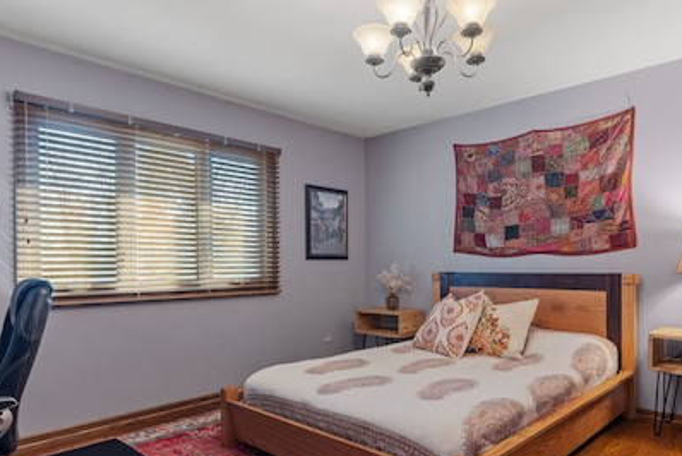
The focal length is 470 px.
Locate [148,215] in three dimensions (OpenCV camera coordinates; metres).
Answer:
(-1.38, -0.08, 3.58)

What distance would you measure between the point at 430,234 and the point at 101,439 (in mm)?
3126

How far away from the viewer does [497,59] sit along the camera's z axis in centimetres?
318

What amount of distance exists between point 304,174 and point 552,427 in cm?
314

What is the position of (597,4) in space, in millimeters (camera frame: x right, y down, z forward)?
(1364, -1177, 2491)

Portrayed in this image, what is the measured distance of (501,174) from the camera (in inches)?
159

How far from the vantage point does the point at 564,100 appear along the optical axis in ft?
12.2

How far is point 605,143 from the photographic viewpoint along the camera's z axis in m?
3.46

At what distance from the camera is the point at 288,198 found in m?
4.46

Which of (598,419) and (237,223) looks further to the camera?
(237,223)

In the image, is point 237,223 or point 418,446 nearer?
point 418,446

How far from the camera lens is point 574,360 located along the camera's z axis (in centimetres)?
286

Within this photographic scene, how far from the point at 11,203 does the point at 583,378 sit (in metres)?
3.62

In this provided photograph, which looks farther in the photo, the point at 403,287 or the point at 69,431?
the point at 403,287

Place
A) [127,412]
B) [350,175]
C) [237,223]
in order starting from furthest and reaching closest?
[350,175] > [237,223] > [127,412]

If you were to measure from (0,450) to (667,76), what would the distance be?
4.32 metres

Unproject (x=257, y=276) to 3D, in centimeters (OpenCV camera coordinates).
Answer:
(-71, 44, 421)

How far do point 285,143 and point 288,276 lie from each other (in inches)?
48.4

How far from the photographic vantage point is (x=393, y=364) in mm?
2960

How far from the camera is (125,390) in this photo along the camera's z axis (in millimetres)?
3357

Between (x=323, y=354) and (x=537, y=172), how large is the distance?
2595mm

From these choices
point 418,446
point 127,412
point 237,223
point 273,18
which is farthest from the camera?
point 237,223

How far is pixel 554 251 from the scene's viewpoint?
12.1 feet
